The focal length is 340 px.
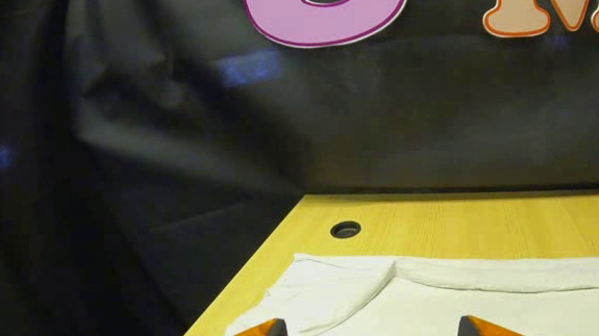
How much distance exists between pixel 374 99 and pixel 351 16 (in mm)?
157

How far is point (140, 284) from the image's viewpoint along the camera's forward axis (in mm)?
726

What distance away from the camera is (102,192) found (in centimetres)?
65.4

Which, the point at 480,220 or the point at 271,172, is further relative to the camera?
the point at 271,172

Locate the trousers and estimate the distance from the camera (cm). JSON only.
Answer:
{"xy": [538, 311], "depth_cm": 26.9}

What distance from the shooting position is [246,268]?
530mm

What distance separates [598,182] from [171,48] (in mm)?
854

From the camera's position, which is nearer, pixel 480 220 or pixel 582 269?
pixel 582 269

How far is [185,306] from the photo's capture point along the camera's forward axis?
0.788 meters

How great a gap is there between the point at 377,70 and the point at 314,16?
140mm

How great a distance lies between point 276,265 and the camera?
1.695 ft

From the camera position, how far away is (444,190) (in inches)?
22.99

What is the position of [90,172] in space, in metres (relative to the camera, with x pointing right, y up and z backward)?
(-0.465, -0.004, -0.628)

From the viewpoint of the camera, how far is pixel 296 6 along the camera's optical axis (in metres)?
0.470

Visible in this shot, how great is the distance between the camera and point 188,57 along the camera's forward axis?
1.910 feet

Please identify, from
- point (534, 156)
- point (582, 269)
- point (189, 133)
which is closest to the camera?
point (582, 269)

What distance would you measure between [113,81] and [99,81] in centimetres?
3.3

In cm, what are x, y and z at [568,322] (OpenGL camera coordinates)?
(27.9, -19.3, -23.3)
